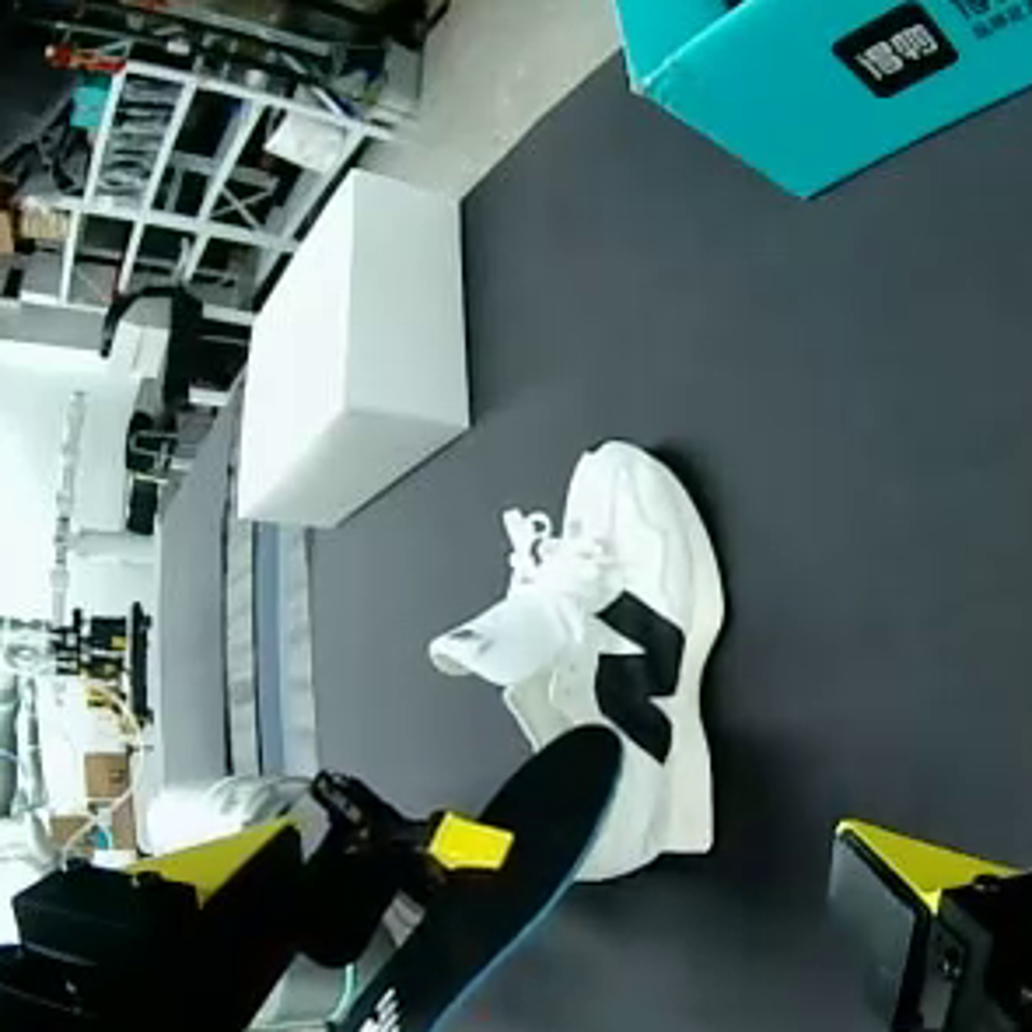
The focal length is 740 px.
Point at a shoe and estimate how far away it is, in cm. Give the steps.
Pixel: (599, 634)
Edge pixels: (515, 512), (709, 791)
Size in pixels = sqrt((709 - 515)^2 + (791 - 512)^2) = 340 px
Actual size ≈ 22.2 cm
Distance from the camera = focal length * actual size / size in pixels = 740 * 22.2 / 340 = 48.3 cm
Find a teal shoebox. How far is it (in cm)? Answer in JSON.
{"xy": [949, 40], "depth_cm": 27.5}
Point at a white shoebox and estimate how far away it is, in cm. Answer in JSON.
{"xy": [358, 386], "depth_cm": 64.8}
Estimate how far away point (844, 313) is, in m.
0.408
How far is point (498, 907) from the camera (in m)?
0.331
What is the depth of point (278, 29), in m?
2.626
